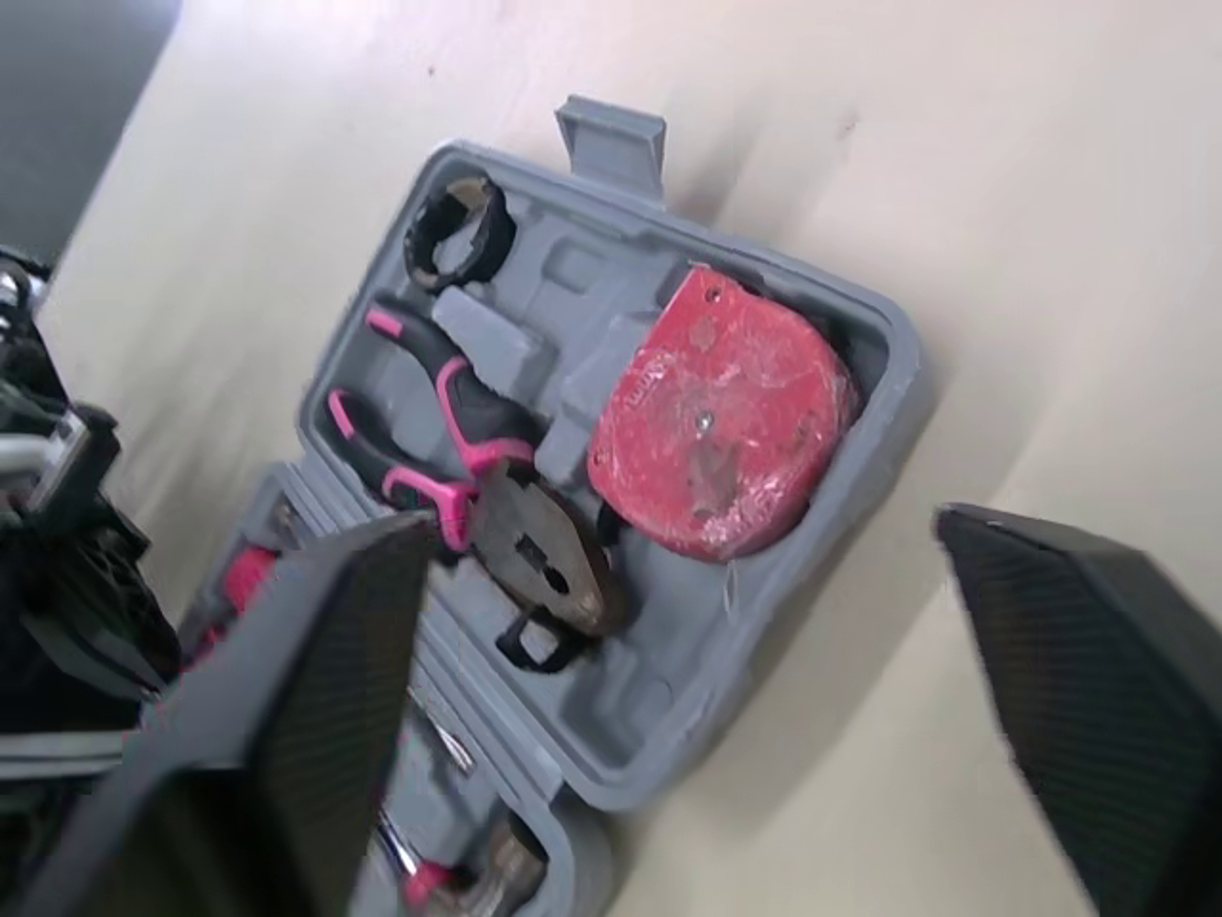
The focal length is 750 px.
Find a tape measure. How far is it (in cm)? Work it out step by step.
Location: (722, 413)
Edge pixels: (658, 542), (786, 307)
Size in pixels = sqrt((786 - 658)^2 + (542 - 307)^2) = 268 px
Real size ≈ 5.6 cm
Distance = focal length * real size / size in pixels = 750 * 5.6 / 268 = 15.7 cm
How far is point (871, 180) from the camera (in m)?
0.177
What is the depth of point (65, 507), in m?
0.269
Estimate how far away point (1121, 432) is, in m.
0.134
